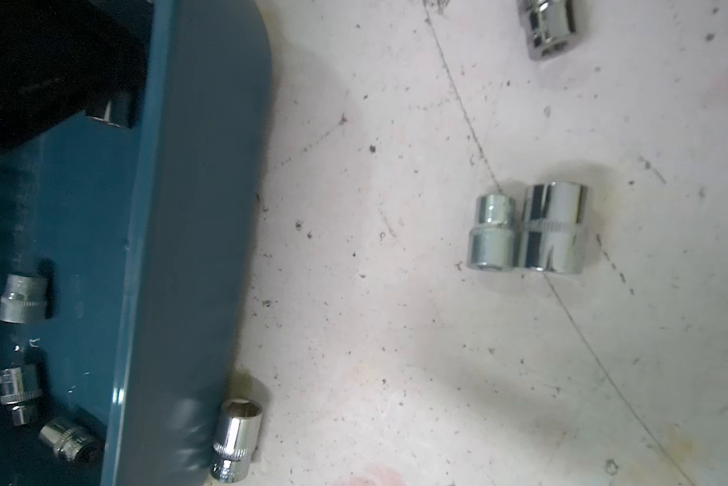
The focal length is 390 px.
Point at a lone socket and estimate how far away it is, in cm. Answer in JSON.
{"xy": [238, 439], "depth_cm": 16.1}
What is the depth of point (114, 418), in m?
0.109
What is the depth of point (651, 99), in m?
0.122
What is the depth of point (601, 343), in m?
0.131
